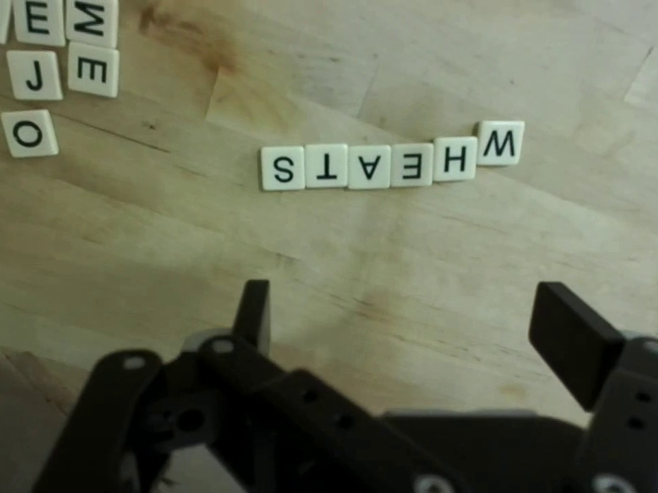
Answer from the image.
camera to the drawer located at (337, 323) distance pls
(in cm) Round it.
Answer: Not in the image
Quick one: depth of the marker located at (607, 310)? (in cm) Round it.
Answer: No marker visible
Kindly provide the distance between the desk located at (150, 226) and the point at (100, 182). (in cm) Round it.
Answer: 3 centimetres
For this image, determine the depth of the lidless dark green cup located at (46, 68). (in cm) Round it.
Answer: Not in this picture
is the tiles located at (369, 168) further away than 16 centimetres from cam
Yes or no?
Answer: Yes
